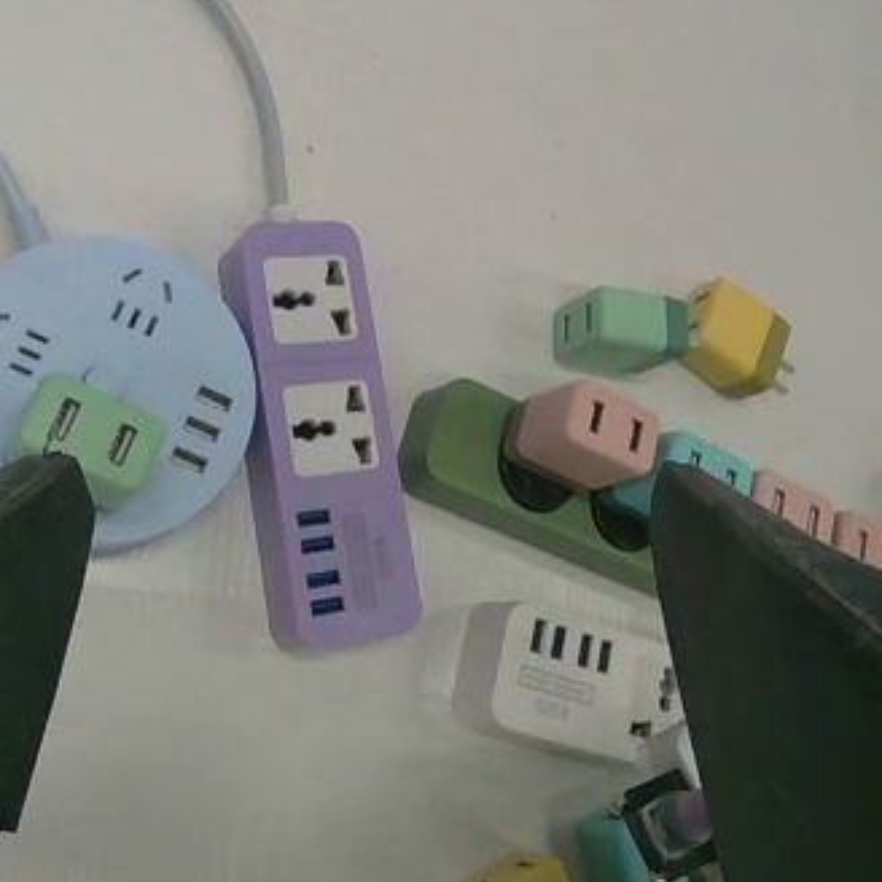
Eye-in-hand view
- Looking at this photo, which direction (right or left) should the gripper shift to line up with the round blue socket?
- Left.
- is the claw on the left of the purple power strip? Answer yes or no.
- No.
